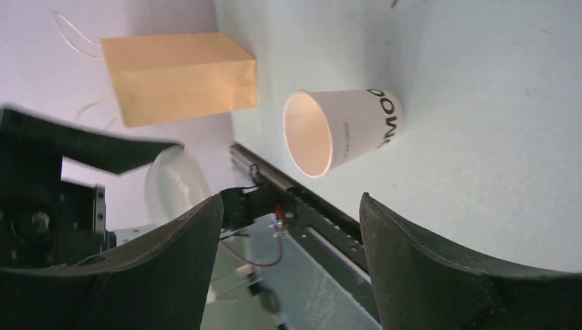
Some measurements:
The z-distance from the camera to the spot at (239, 315) is 1.056 m.
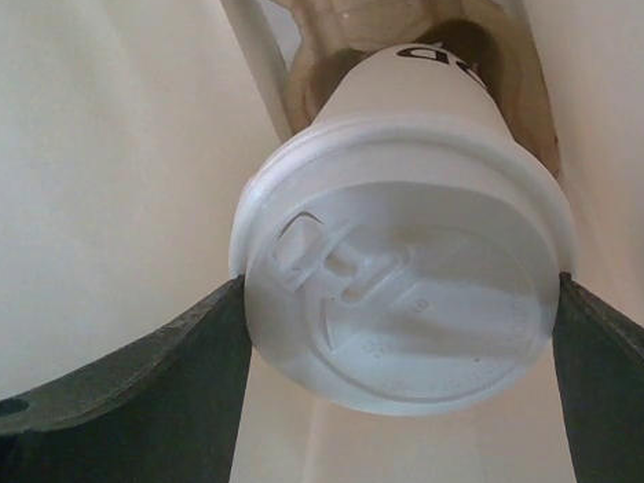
The z-distance from the camera to the spot at (264, 475) is 0.351 m.
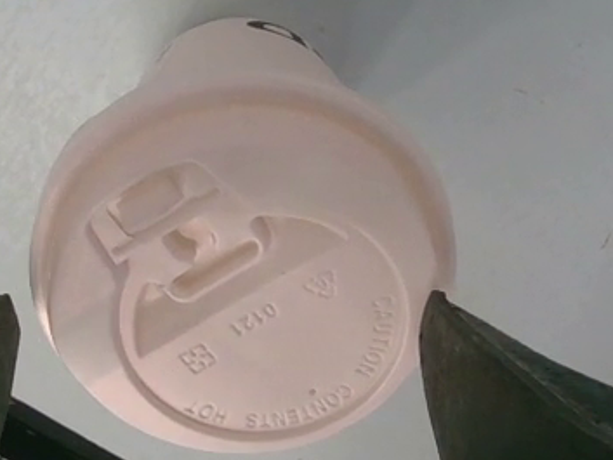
The z-distance from the camera to the spot at (84, 139) is 0.139 m.
